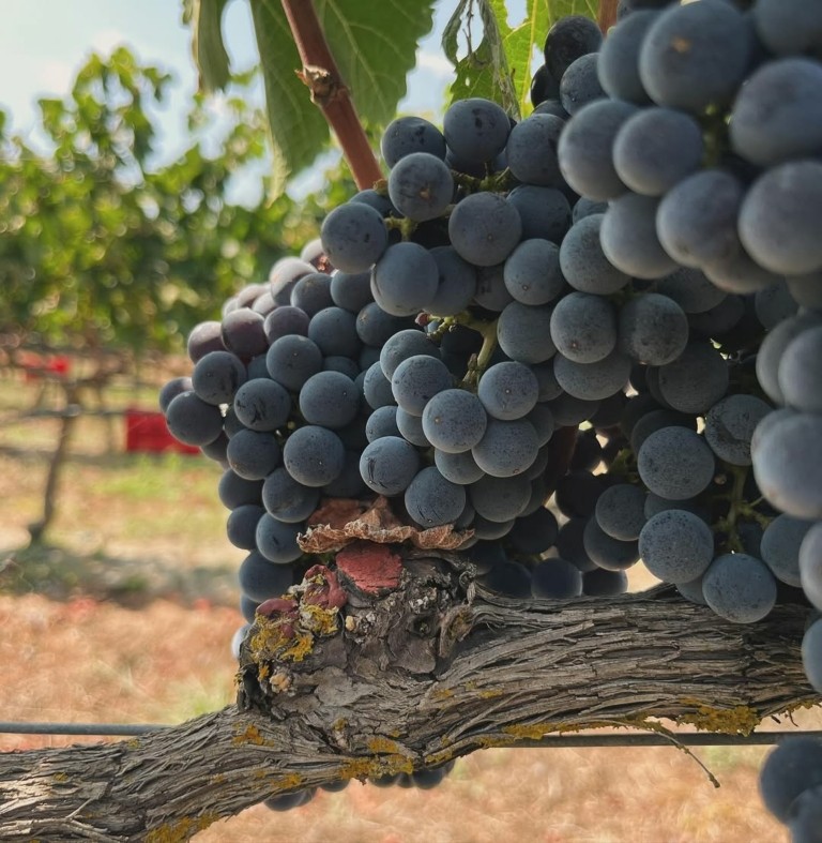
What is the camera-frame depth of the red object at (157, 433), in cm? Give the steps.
Edge pixels: (125, 446), (198, 449)
True size across the line of sight ≈ 37.4 cm
Apparent size = √((198 - 125)² + (449 - 446)²) = 73 px
Focal length ≈ 1420 px
Depth = focal length · true size / apparent size = 1420 · 37.4 / 73 = 727.5 cm
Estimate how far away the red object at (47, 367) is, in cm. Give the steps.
Edge pixels: (18, 364), (70, 369)
True size across the line of sight ≈ 28.9 cm
Apparent size = √((70 - 18)² + (369 - 364)²) = 52 px
Depth = focal length · true size / apparent size = 1420 · 28.9 / 52 = 789.2 cm
